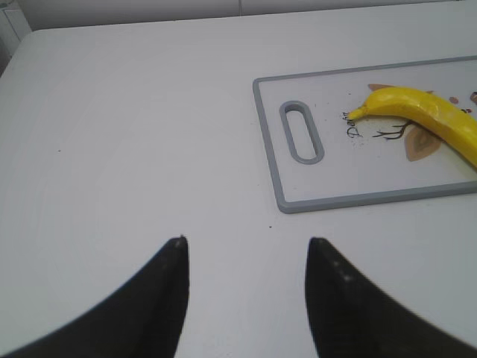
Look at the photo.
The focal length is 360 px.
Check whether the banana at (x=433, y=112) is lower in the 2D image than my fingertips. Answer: no
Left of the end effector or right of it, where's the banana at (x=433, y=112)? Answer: right
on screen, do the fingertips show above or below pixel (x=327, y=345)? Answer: above
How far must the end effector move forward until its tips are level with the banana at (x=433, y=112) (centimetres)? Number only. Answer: 32.5
